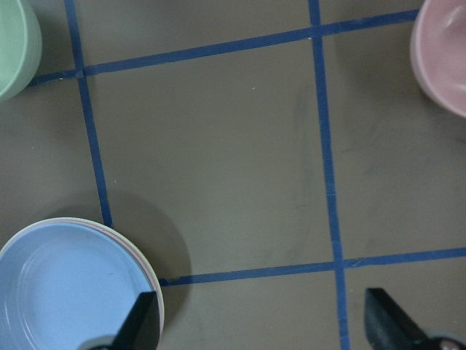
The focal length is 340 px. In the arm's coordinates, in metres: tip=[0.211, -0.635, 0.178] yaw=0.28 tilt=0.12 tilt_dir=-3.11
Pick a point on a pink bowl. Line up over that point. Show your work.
Pink bowl: at (439, 32)
Going straight down, the gripper lands at: (268, 214)
Error right in the image ≈ 0.157 m
Error up in the image ≈ 0.170 m
Image right, in the arm's axes = (cos(yaw), sin(yaw)) = (cos(0.28), sin(0.28)) = (0.961, 0.276)
Image up, in the arm's axes = (-sin(yaw), cos(yaw)) = (-0.276, 0.961)
Move = error right * image right + error up * image up = 0.157 * (0.961, 0.276) + 0.170 * (-0.276, 0.961) = (0.104, 0.207) m
New position = tip + move = (0.211, -0.635) + (0.104, 0.207) = (0.315, -0.428) m
Length of the move = sqrt(0.104^2 + 0.207^2) = 0.232 m
Lined up before moving (within 0.02 m)? 0.232 >= 0.02, so no
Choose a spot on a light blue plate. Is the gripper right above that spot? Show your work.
Light blue plate: at (71, 284)
Going straight down, the gripper lands at: (268, 214)
Error right in the image ≈ -0.221 m
Error up in the image ≈ -0.077 m
Image right, in the arm's axes = (cos(yaw), sin(yaw)) = (cos(0.28), sin(0.28)) = (0.961, 0.276)
Image up, in the arm's axes = (-sin(yaw), cos(yaw)) = (-0.276, 0.961)
Move = error right * image right + error up * image up = -0.221 * (0.961, 0.276) + (-0.077) * (-0.276, 0.961) = (-0.191, -0.135) m
New position = tip + move = (0.211, -0.635) + (-0.191, -0.135) = (0.020, -0.770) m
Length of the move = sqrt((-0.191)^2 + (-0.135)^2) = 0.234 m
Lined up (within 0.02 m)? 0.234 >= 0.02, so no
